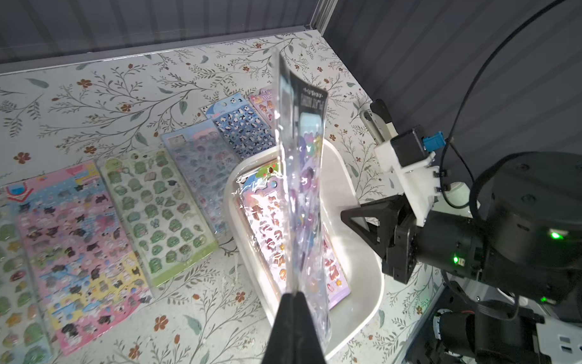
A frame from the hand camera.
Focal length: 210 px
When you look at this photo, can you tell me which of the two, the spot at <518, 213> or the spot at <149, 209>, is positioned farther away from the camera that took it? spot at <149, 209>
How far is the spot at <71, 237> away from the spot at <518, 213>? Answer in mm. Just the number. 465
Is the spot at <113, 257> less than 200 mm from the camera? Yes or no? no
